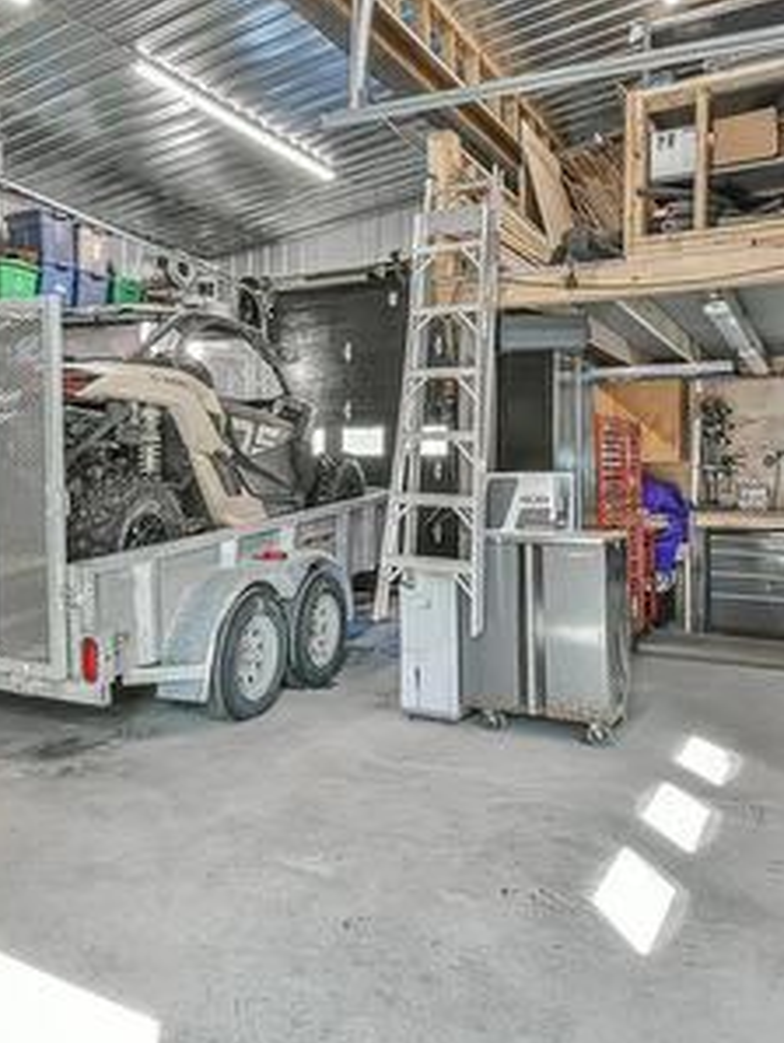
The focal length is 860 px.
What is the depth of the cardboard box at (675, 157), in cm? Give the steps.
Opposite edges: (673, 127), (673, 182)
Actual size ≈ 30.9 cm
Size in pixels = 182 − 127 = 55 px
Distance = focal length × actual size / size in pixels = 860 × 30.9 / 55 = 483.2 cm
